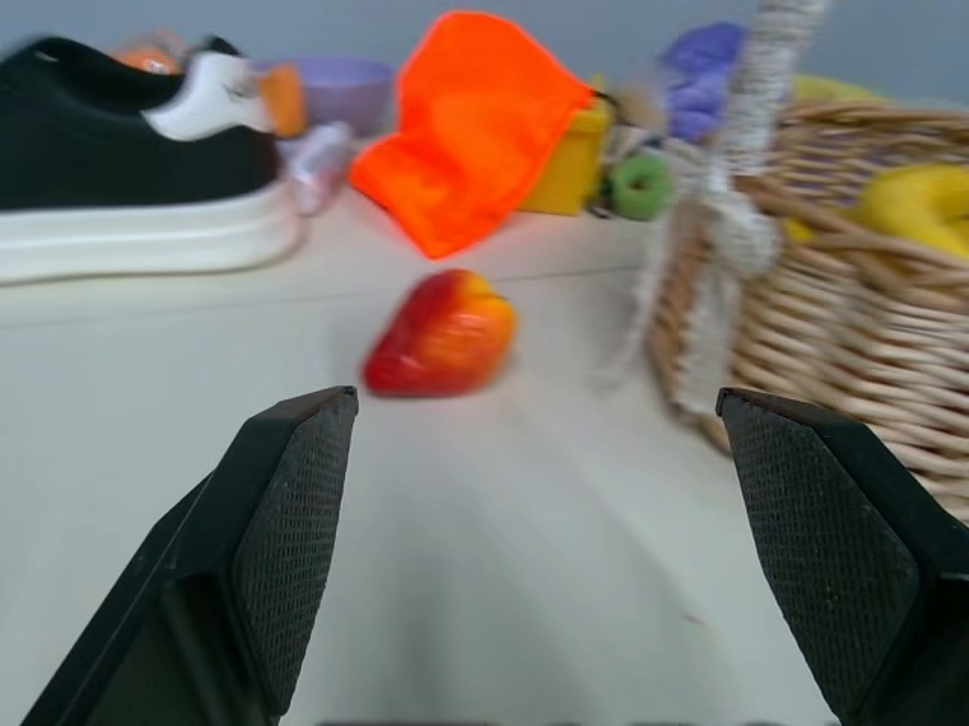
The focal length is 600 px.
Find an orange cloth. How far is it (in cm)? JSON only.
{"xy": [489, 102], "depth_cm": 39.4}
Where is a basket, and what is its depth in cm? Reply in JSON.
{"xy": [850, 324], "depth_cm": 18.7}
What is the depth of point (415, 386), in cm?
24.8
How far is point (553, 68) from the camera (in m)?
0.399
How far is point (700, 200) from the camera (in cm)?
20.4
